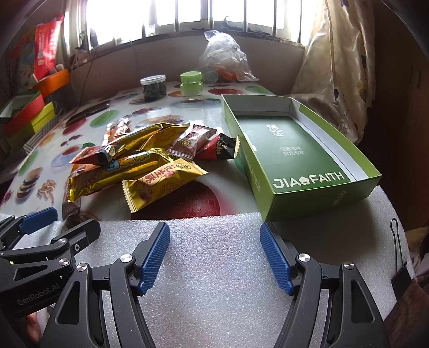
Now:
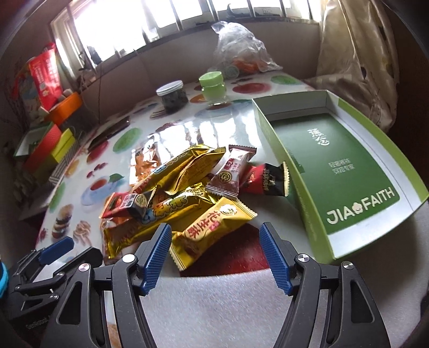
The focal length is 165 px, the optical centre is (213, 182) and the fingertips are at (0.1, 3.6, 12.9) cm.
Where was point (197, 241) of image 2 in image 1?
[151, 185]
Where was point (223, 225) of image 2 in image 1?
[177, 175]
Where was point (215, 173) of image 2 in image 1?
[177, 140]
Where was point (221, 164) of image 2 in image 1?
[184, 135]
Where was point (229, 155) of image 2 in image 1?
[192, 130]
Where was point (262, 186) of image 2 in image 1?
[215, 151]
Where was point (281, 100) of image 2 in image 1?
[247, 99]
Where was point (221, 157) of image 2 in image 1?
[185, 131]
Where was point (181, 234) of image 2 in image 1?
[138, 179]
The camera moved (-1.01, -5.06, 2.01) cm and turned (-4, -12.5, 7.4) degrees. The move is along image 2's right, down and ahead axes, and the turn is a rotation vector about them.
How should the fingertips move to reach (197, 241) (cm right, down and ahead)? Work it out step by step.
Same point in image 1: (151, 185)
Lens distortion: small
Corrected for the turn = (151, 185) rotated by (4, 12.5, -7.4) degrees = (190, 179)
Parallax in y = 179 - 241 = -62 px
Pixels from centre = 179 - 182 = -3 px
Depth = (focal length · move down - pixels from centre · move ahead) / parallax = (165 · (-5.06) - (-3) · 2.01) / (-62) = (-834.9 - (-6.03)) / (-62) = -828.87 / (-62) = 13.4 cm
Right of the camera ≈ -1.4 cm
Down from the camera ≈ 5.1 cm
Offset = (right, down, depth) - fingertips = (-1.4, 5.1, 13.4) - (0.1, 3.6, 12.9) = (-1.5, 1.5, 0.5) cm
Would closing now pinch that exact spot? maybe
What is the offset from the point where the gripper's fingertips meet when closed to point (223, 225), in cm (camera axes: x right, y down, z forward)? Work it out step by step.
Same point in image 1: (177, 175)
Lens distortion: small
Corrected for the turn = (177, 175) rotated by (4, 12.5, -7.4) degrees = (212, 166)
Parallax in y = 166 - 225 = -59 px
Pixels from centre = 166 - 182 = -16 px
Depth = (focal length · move down - pixels from centre · move ahead) / parallax = (165 · (-5.06) - (-16) · 2.01) / (-59) = (-834.9 - (-32.16)) / (-59) = -802.74 / (-59) = 13.6 cm
Right of the camera ≈ 0.8 cm
Down from the camera ≈ 3.7 cm
Offset = (right, down, depth) - fingertips = (0.8, 3.7, 13.6) - (0.1, 3.6, 12.9) = (0.7, 0.1, 0.7) cm
Would closing now pinch that exact spot? maybe
